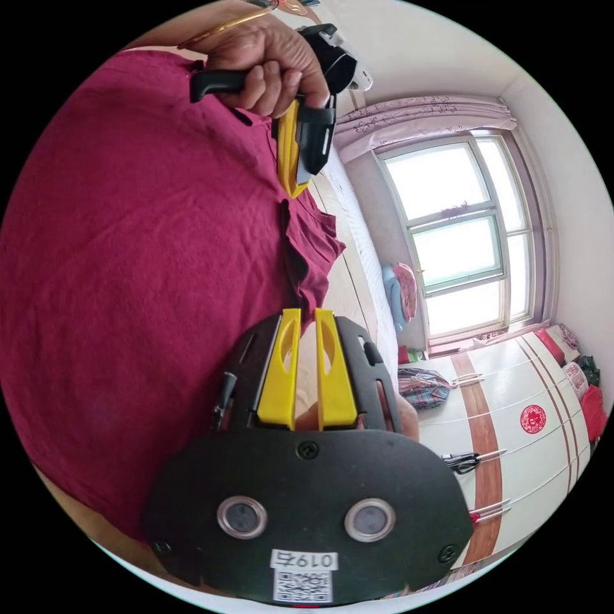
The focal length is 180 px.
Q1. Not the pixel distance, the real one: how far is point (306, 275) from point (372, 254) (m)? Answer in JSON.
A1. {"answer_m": 1.97}

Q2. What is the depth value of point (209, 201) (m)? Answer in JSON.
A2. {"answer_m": 0.18}

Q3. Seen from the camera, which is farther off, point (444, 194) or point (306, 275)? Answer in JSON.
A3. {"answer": "point (444, 194)"}

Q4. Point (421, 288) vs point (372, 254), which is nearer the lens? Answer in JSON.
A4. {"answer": "point (372, 254)"}

